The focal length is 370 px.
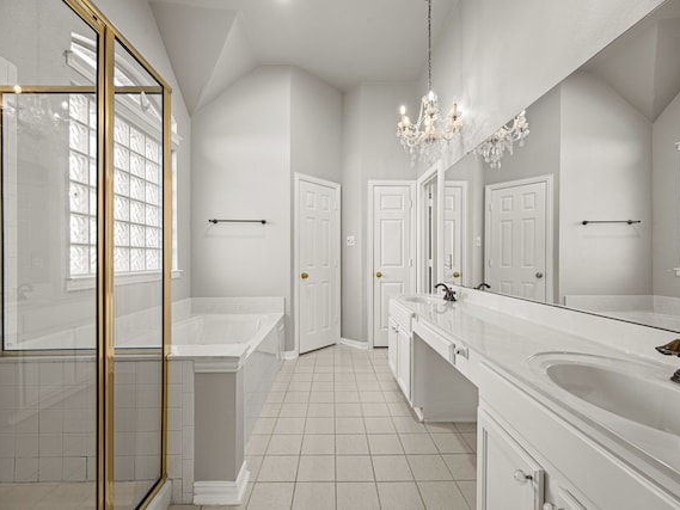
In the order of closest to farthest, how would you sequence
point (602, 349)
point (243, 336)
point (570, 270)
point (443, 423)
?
point (602, 349) → point (570, 270) → point (443, 423) → point (243, 336)

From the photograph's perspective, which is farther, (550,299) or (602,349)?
(550,299)

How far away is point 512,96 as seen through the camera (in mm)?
2070

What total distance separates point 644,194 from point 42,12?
6.04 ft

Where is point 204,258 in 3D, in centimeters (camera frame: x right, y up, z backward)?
(-148, -4, -400)

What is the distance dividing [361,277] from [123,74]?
344 centimetres

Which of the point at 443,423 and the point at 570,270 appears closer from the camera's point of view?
the point at 570,270

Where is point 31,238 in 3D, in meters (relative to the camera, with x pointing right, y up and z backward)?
(-0.82, 0.04, -0.97)

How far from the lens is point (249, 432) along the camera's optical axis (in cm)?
230

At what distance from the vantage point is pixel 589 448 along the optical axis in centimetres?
72

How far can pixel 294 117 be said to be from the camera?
412 cm

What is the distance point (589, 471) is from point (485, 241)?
1.70m

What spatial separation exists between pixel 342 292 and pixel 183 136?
8.33 ft

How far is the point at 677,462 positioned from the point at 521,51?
202cm

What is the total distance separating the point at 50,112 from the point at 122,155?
0.39 m

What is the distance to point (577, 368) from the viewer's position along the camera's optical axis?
112 centimetres

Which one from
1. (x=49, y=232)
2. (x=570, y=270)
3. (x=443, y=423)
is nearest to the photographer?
(x=49, y=232)

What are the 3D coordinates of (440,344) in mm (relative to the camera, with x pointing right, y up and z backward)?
(495, -443, -1812)

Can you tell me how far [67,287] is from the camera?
1120 millimetres

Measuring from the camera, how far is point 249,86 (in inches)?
161

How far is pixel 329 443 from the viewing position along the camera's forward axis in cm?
221

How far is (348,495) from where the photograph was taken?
5.69 feet

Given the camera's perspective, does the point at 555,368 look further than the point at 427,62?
No
